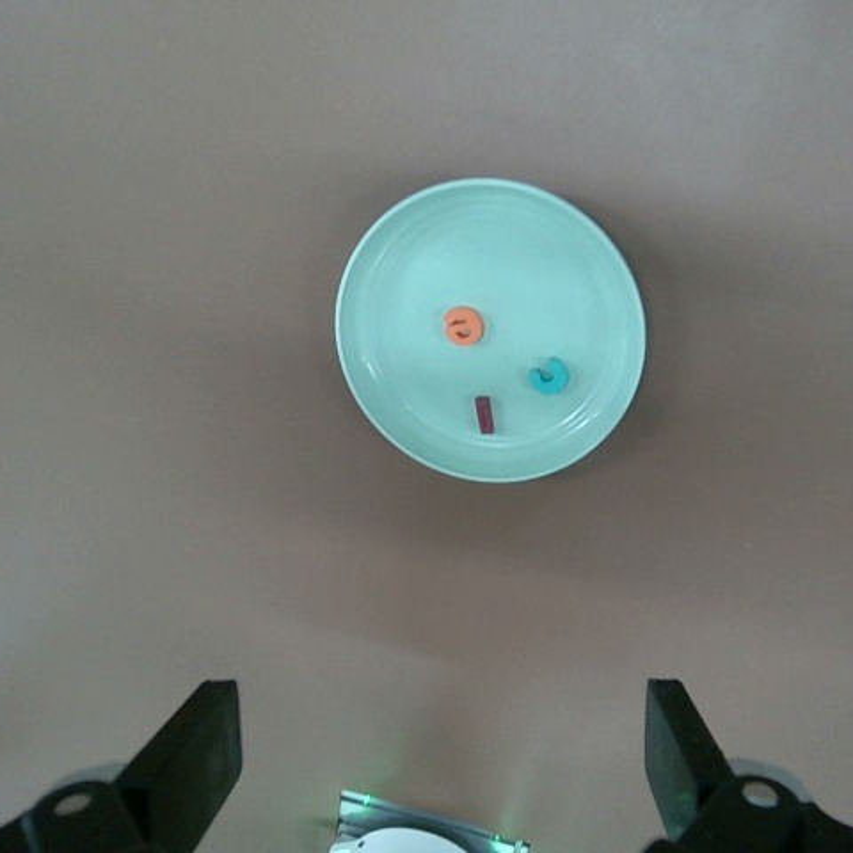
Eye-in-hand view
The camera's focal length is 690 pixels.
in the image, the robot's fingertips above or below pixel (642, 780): Above.
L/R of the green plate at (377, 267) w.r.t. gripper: Left.
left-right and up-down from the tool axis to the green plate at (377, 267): Left 6 cm and up 14 cm.
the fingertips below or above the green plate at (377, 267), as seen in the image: Below.
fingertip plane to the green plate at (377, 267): 29 cm.
